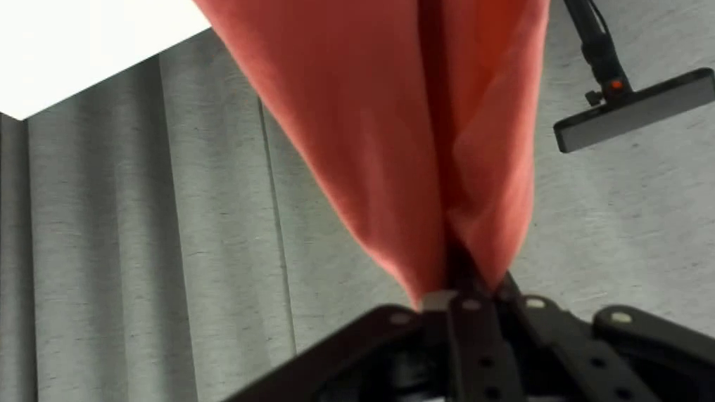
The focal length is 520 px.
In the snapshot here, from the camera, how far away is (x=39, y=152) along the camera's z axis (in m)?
1.269

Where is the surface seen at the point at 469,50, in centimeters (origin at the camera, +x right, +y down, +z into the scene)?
(3.0, -4.1, 14.0)

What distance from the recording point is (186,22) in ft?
2.790

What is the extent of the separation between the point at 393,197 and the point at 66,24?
0.841 meters

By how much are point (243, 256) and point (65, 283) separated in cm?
43.6

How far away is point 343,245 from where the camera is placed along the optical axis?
1001mm

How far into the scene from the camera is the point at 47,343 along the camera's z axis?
1.121 metres

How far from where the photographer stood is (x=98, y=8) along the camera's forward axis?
0.793 metres

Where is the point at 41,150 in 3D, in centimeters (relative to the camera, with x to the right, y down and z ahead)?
(-75.5, -12.0, 127.0)

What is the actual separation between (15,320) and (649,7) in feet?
4.692

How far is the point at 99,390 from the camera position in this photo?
108.5cm

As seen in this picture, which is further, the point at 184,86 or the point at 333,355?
the point at 184,86

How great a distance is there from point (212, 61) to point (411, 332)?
1216mm

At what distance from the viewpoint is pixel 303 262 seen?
101.9 centimetres

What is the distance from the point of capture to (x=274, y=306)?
1.006 meters

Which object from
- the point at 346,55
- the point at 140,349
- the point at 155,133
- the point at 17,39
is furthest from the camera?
the point at 155,133

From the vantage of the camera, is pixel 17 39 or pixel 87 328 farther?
pixel 87 328

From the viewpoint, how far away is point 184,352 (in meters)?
1.072

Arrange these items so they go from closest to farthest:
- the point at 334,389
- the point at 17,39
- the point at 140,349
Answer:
1. the point at 334,389
2. the point at 17,39
3. the point at 140,349

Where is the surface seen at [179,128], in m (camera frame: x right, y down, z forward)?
(-0.398, -0.161, 1.180)

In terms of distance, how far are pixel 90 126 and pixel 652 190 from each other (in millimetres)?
1257

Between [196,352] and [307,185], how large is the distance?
400mm

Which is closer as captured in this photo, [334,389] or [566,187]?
[334,389]
